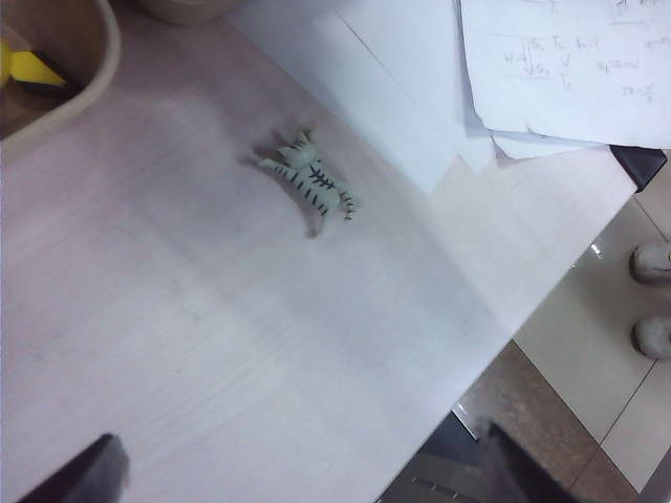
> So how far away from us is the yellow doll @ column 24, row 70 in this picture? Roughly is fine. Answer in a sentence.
The estimated depth of the yellow doll @ column 24, row 70 from the camera is 9 inches.
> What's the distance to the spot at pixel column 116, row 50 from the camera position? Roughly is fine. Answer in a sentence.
The spot at pixel column 116, row 50 has a depth from the camera of 8 inches.
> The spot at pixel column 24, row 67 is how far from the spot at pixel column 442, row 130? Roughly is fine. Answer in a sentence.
From the spot at pixel column 442, row 130 to the spot at pixel column 24, row 67 it is 9 inches.
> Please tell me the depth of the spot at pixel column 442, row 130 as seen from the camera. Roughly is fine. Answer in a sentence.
The distance from the camera to the spot at pixel column 442, row 130 is 12 inches.
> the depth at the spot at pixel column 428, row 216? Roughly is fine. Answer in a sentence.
The camera's distance to the spot at pixel column 428, row 216 comes out to 12 inches.
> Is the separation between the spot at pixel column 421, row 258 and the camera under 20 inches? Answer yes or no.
yes
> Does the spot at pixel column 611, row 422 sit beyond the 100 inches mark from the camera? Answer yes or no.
no
